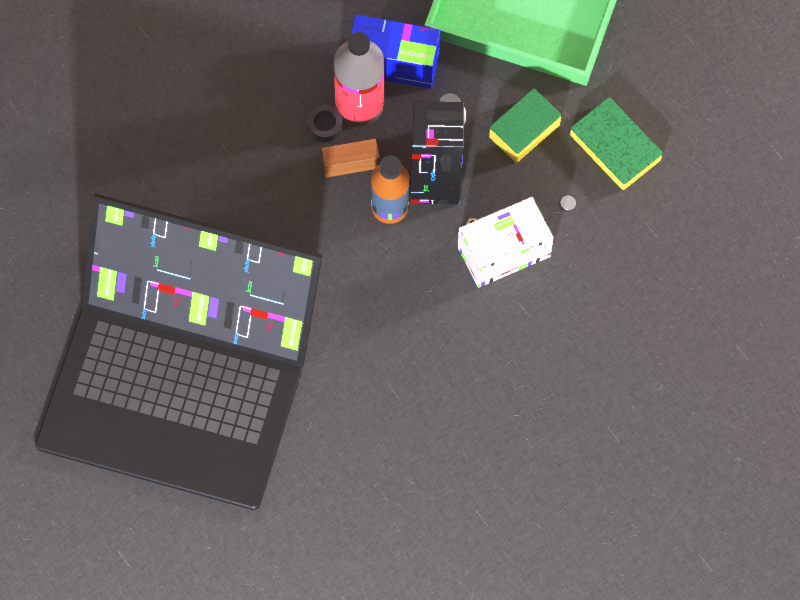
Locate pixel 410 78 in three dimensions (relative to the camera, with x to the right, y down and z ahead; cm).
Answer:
(1.5, -31.6, 419.5)

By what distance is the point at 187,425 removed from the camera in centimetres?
402.2

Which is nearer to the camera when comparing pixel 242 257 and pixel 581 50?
pixel 242 257

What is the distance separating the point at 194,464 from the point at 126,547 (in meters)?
0.145

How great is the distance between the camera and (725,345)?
408.2cm

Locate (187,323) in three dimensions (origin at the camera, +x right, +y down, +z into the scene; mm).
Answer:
(-293, 32, 4053)

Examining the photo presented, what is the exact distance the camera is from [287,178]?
4.165 m

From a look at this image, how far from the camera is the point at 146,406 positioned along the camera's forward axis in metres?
4.030

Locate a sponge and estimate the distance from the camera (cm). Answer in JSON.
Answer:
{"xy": [525, 125], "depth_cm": 415.7}

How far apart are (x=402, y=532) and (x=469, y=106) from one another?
0.639 meters

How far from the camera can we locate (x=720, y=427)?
404.0 cm

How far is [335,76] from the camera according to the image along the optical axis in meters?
4.093

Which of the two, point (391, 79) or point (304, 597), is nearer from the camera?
point (304, 597)

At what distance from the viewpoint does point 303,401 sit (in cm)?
404.8

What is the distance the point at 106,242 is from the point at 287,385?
0.316 m

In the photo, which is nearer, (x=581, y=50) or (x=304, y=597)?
(x=304, y=597)

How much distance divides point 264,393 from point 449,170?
398 millimetres

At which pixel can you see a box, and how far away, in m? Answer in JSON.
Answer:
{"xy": [437, 152], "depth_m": 3.981}

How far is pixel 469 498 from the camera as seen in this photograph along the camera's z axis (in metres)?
4.001
